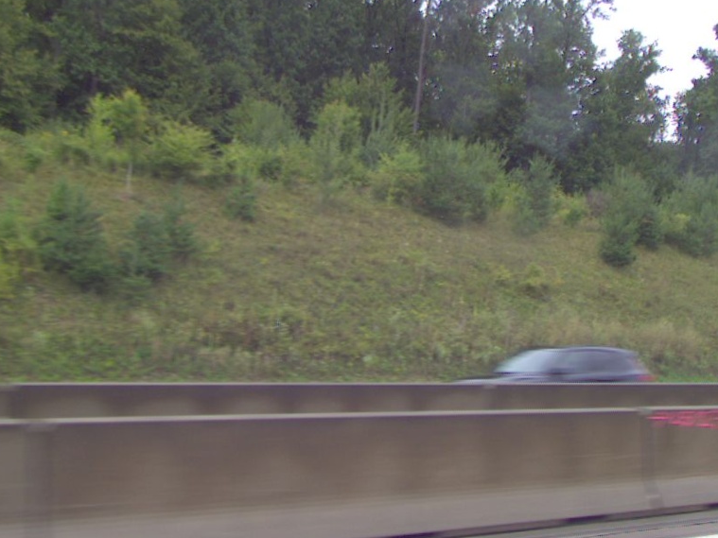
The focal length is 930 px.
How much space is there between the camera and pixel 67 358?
94.5ft

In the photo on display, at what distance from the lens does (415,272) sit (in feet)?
140

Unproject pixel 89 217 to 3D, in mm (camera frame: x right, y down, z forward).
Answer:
(-9683, -1749, 33256)

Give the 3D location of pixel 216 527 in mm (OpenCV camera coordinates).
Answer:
(-1059, 1831, 6714)

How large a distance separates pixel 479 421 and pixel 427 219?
137 feet

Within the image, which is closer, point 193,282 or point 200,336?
point 200,336

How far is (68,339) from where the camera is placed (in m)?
29.5

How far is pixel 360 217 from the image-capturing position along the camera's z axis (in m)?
46.4

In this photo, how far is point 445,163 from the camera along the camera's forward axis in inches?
2007

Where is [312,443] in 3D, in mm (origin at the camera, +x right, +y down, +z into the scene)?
(-372, 1341, 7335)

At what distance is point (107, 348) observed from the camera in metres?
29.9

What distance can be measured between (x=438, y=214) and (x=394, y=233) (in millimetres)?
5469

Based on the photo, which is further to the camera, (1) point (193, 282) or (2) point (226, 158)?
(2) point (226, 158)

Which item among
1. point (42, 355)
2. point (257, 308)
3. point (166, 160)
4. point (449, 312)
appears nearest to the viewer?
point (42, 355)

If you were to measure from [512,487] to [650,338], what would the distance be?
1560 inches

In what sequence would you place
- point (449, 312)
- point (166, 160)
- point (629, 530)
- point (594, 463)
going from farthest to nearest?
point (166, 160) > point (449, 312) > point (594, 463) > point (629, 530)

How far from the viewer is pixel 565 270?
165 feet

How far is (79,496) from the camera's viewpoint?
6.26m

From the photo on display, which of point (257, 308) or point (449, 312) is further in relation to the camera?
point (449, 312)

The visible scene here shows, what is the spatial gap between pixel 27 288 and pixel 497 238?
88.8 feet

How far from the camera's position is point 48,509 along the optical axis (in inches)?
241

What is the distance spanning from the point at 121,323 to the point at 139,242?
174 inches

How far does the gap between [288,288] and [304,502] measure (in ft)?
99.4
